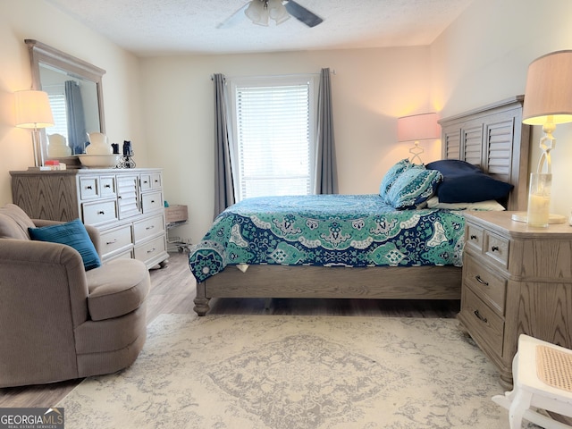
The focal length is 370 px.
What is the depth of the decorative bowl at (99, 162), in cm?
335.9
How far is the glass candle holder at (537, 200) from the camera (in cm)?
181.2
